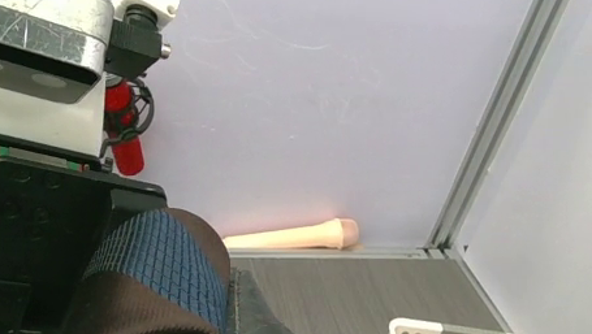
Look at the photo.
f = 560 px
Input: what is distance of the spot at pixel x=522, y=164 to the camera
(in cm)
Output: 84.1 cm
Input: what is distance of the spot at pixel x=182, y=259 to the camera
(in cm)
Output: 10.8 cm
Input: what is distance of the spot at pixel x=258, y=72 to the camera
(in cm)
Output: 76.1 cm
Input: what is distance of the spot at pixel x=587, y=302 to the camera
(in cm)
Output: 71.4 cm
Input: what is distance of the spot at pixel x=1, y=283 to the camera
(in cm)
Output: 17.3 cm
